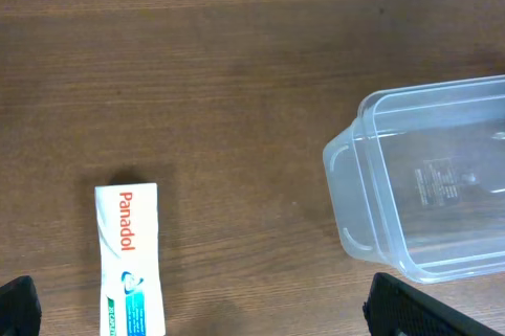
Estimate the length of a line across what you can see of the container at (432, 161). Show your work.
Physical size ≈ 13.6 cm
Edge pixels: (428, 85), (452, 279)
Size in pixels = √((452 − 428)² + (279 − 85)²) = 195 px
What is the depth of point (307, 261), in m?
0.31
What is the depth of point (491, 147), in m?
0.35
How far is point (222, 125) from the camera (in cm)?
33.1
